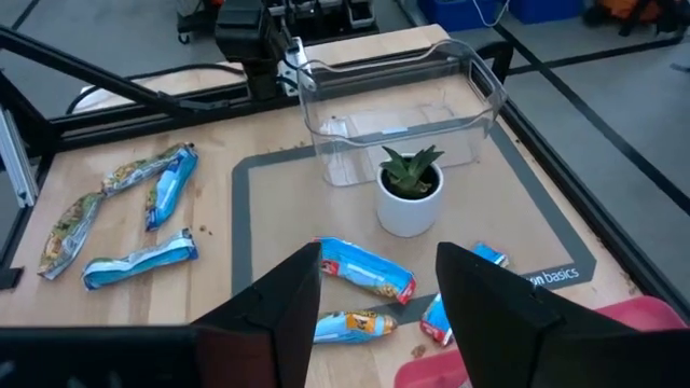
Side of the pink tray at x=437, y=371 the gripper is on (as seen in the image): left
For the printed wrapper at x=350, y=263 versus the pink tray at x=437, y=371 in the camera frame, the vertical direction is up.
